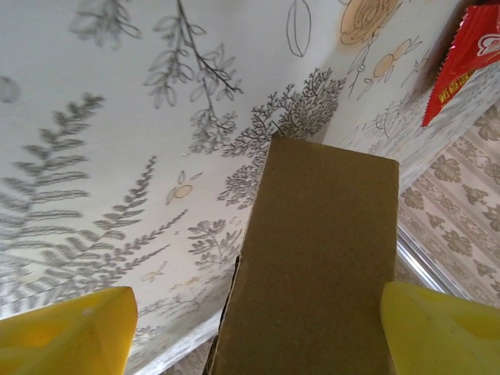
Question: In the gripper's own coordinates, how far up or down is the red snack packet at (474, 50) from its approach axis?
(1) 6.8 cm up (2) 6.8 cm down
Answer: 1

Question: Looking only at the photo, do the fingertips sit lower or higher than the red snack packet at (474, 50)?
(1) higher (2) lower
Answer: 2

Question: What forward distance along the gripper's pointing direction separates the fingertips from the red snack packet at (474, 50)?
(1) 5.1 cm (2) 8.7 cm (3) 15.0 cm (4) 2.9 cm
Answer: 2

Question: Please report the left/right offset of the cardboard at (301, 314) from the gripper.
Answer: 1.3 cm to the right

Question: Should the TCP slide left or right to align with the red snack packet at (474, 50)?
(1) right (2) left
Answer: 1

